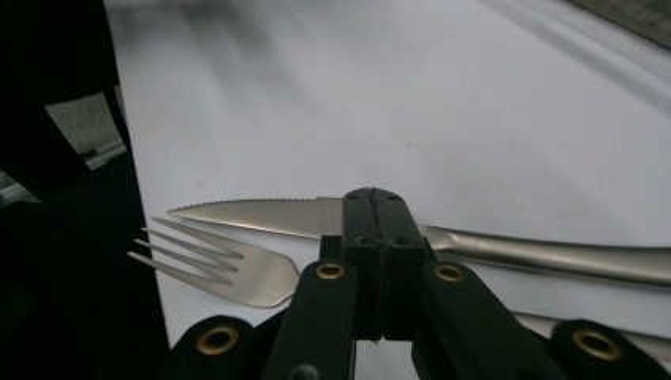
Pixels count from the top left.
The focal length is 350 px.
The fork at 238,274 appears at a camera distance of 14.6 centimetres.
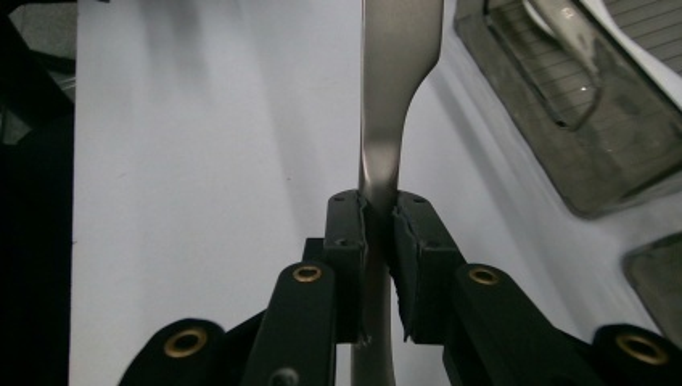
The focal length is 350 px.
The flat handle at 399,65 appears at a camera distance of 9.3 centimetres.
